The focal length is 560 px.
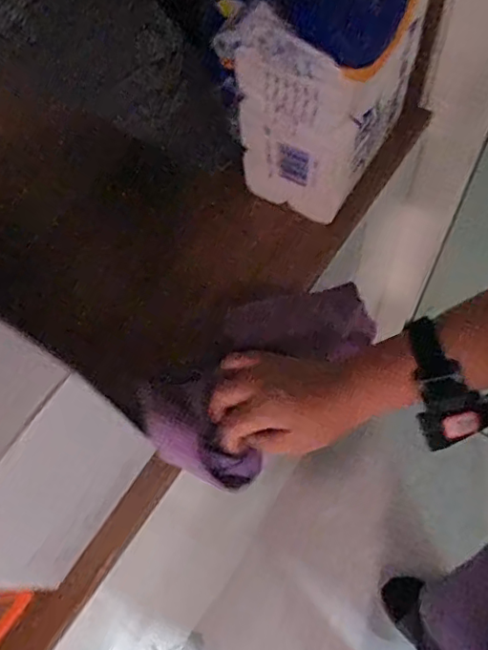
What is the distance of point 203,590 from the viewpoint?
120.1 cm

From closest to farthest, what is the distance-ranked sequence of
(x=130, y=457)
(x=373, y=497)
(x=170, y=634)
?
(x=130, y=457), (x=170, y=634), (x=373, y=497)

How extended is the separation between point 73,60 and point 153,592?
104.7cm

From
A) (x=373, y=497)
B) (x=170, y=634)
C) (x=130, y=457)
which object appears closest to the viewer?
(x=130, y=457)

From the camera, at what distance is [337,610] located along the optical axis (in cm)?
120.7

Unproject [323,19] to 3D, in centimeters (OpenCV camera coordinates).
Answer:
(6.7, -25.9, 46.0)

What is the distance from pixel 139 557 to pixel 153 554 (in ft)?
0.089

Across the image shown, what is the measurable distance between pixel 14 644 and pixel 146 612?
67.5cm

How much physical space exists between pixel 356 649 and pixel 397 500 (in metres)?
0.306

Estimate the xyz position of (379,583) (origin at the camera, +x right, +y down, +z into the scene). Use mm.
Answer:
(290, 548, 1230)

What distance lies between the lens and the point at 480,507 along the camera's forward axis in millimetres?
1269

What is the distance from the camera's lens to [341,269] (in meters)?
0.925

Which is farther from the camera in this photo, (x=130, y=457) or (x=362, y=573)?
(x=362, y=573)

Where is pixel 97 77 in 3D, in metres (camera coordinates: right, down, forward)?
(-0.122, -0.207, 0.462)

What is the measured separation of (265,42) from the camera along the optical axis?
408mm

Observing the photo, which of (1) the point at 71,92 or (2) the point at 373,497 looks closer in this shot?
(1) the point at 71,92

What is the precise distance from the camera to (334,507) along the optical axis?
1.290m

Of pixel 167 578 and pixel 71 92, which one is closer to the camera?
pixel 71 92

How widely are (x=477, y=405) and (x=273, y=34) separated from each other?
1.076 feet

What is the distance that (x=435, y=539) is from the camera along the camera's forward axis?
1.268m

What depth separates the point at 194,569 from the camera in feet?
3.951

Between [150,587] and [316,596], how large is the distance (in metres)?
0.345

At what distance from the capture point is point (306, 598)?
1.214 metres
